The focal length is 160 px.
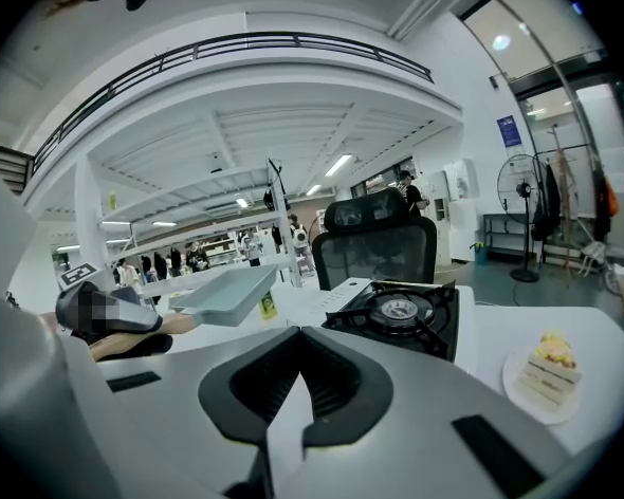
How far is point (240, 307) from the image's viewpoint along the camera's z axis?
22.1 centimetres

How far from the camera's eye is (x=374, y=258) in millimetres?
631

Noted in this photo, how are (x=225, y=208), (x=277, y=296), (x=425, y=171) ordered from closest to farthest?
(x=277, y=296) < (x=425, y=171) < (x=225, y=208)

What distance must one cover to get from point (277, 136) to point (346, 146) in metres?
1.583

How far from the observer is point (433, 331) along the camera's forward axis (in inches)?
6.77

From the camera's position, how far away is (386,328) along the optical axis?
0.225m

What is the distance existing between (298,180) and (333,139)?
5.383 feet

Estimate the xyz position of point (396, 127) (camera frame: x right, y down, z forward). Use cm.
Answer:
(168.6, -240.0, 253.4)

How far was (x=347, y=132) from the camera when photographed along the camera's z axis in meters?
2.285

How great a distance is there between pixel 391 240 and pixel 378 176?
14.732 ft

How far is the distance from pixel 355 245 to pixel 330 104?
7.575 ft

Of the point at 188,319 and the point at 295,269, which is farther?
the point at 295,269

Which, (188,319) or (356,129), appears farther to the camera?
(356,129)

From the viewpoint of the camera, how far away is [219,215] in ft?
13.052

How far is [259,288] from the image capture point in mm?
279

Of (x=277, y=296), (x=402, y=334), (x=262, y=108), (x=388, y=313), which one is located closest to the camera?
(x=402, y=334)

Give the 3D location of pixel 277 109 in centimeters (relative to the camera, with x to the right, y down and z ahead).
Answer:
(-43.4, -186.3, 169.6)

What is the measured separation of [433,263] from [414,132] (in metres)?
3.864

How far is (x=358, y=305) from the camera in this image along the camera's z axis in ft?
1.040

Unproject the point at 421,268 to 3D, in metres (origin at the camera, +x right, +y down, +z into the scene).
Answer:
(0.402, 0.068, 0.528)

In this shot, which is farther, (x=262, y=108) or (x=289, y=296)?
(x=262, y=108)

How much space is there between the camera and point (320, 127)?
2328mm

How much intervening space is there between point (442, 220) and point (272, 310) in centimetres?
327.7
